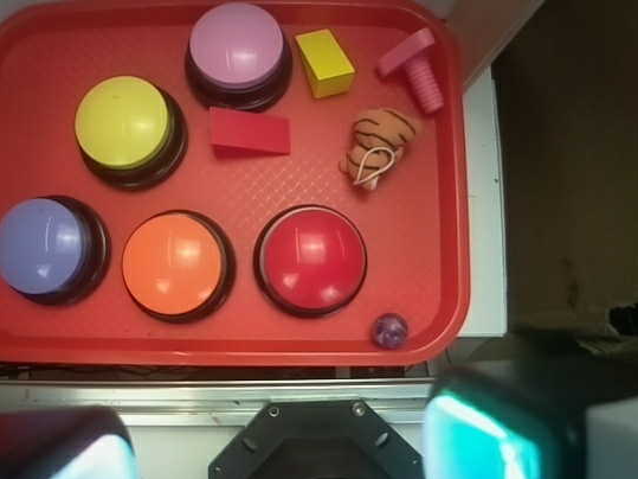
Could you tell me the width of the tiger located at <377, 142>? Give it in metres. Return JSON.
Answer:
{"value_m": 0.059}
what is distance of the tiger located at <377, 142> to the camera
Give it in metres. Return JSON.
Answer:
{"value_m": 0.287}
